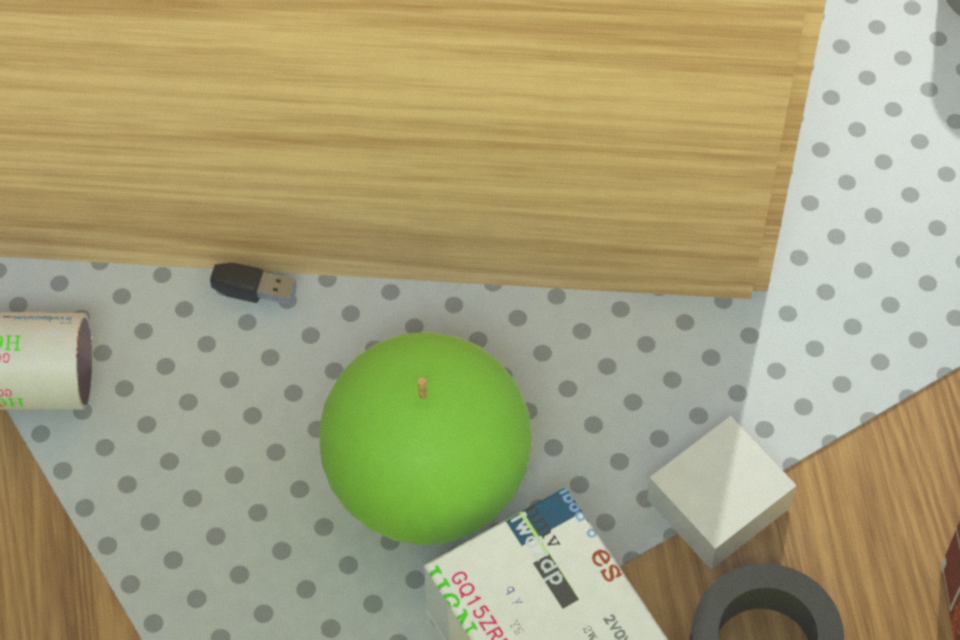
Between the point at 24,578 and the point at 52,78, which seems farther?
the point at 24,578

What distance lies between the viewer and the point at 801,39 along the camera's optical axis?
74.7cm

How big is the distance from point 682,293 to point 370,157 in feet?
0.438

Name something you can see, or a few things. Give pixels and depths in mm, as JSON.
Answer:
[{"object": "plug", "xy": [251, 283], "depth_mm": 877}]

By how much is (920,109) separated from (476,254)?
179 millimetres

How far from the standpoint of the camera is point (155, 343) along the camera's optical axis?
2.882ft

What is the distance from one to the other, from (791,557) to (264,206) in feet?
0.697

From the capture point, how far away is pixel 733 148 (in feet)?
2.615

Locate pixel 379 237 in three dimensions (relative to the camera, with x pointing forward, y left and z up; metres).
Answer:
(0.864, 0.034, 0.028)

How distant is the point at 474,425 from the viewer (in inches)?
31.37

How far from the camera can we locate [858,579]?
83.7 centimetres

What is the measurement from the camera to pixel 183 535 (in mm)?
845

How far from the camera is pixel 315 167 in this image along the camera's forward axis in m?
0.825

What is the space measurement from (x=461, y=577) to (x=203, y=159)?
0.162 metres

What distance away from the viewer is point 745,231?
0.843 metres

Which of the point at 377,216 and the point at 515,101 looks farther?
the point at 377,216

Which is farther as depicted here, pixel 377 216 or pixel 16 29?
pixel 377 216

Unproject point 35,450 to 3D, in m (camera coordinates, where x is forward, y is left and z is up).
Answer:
(0.860, 0.152, -0.045)
